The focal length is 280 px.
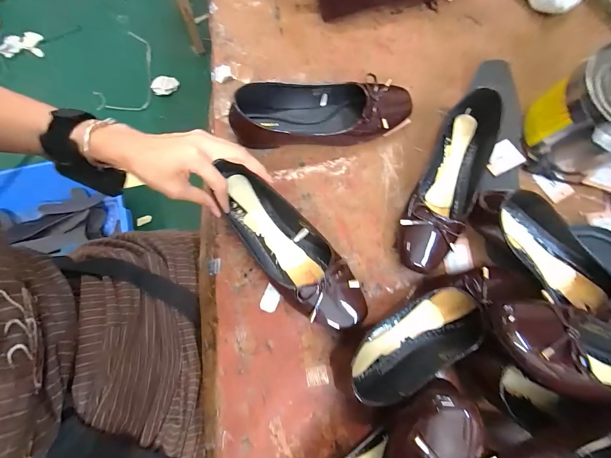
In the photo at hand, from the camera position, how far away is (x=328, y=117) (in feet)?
1.346

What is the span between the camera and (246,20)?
453mm

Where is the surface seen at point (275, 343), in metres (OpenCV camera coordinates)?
(-0.039, 0.146, 0.352)

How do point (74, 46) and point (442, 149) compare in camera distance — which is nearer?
point (442, 149)

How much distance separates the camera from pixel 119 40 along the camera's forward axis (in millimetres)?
1428

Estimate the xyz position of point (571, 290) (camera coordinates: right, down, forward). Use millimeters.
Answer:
(351, 81, 365)

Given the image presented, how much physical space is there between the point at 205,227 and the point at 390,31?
1.439 ft

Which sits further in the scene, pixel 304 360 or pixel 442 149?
pixel 442 149

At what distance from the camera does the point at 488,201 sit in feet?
1.144

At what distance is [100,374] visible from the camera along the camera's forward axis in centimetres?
29.1

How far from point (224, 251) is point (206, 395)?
7.02 inches

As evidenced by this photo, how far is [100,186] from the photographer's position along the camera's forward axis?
13.15 inches

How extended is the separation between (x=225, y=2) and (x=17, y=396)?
56.2 centimetres

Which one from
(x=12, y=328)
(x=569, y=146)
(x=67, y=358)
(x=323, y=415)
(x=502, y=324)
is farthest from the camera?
(x=569, y=146)

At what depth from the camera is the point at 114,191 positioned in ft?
1.119

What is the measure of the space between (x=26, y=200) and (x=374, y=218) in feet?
4.079

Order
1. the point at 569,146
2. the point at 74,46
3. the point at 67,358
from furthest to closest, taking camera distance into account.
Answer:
the point at 74,46 → the point at 569,146 → the point at 67,358

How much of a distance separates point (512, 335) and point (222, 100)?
47.6 centimetres

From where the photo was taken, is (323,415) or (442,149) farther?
(442,149)

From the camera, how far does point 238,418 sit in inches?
12.99

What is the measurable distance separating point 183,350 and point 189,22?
49.75 inches

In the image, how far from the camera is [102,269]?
14.04 inches

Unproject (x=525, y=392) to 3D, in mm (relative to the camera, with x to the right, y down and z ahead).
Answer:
(273, 203, 343)
